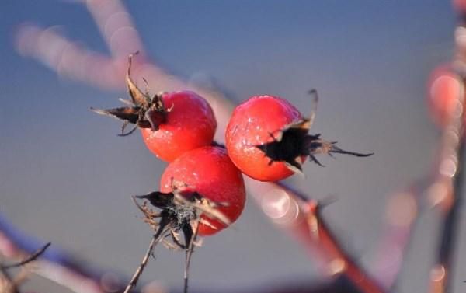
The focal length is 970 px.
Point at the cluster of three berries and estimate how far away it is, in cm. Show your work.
Pixel: (207, 162)
Opposite edges: (93, 109), (361, 155)
Size in pixels = √((361 - 93)² + (155 - 109)²) = 272 px
Physical size ≈ 4.2 cm
Depth = focal length × physical size / size in pixels = 970 × 4.2 / 272 = 15.0 cm
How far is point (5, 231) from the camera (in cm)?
15.5
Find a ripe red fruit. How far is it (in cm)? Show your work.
Pixel: (273, 138)
Opposite edges: (227, 130), (371, 154)
Size in pixels = √((371 - 227)² + (154 - 130)²) = 146 px
Physical size ≈ 2.2 cm
Depth = focal length × physical size / size in pixels = 970 × 2.2 / 146 = 14.6 cm
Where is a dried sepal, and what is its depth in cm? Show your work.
Pixel: (300, 142)
Opposite edges: (259, 148), (372, 153)
Size in pixels = √((372 - 259)² + (153 - 148)²) = 113 px
Physical size ≈ 1.7 cm
Depth = focal length × physical size / size in pixels = 970 × 1.7 / 113 = 14.6 cm
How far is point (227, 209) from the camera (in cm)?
14.8
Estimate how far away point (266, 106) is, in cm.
14.5
